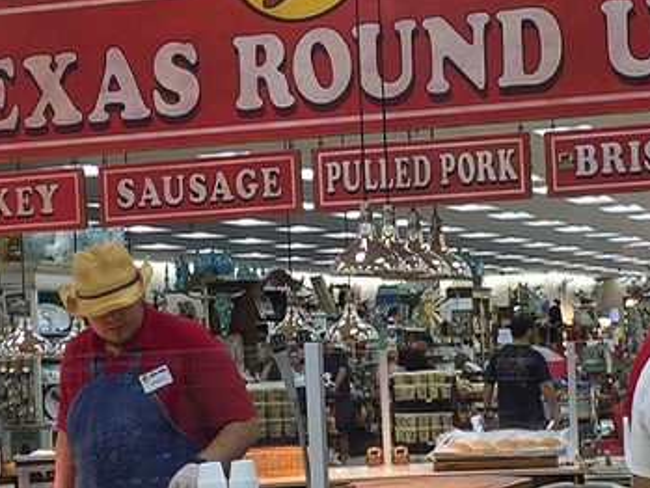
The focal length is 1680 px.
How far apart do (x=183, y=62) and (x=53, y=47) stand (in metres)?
0.58

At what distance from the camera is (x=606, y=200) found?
26.1m

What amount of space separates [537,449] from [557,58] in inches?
166

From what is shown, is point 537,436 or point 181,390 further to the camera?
point 537,436

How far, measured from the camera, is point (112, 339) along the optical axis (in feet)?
19.0

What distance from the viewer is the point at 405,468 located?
32.5ft

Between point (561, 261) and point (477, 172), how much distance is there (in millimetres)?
33173

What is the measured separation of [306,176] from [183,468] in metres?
15.3

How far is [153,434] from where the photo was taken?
515 cm

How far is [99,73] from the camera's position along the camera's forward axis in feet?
21.8

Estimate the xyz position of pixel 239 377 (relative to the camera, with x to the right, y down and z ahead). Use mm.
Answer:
(-267, 415, 5223)

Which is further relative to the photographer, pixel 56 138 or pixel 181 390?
pixel 56 138

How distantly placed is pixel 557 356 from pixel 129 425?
1036 cm

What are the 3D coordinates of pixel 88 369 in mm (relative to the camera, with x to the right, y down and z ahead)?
(-764, 406, 5424)

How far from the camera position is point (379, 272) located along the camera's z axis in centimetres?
679

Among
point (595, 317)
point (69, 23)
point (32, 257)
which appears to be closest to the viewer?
point (69, 23)

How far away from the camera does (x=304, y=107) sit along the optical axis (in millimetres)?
6345

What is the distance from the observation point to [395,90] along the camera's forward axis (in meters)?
6.23

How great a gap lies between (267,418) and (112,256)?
2.87ft

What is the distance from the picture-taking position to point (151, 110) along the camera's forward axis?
21.6 feet

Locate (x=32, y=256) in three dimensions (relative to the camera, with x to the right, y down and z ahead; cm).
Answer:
(-261, 11, 1499)

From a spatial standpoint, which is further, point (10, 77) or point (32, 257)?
point (32, 257)

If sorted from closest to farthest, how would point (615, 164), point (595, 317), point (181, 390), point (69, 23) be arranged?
point (181, 390) < point (69, 23) < point (615, 164) < point (595, 317)
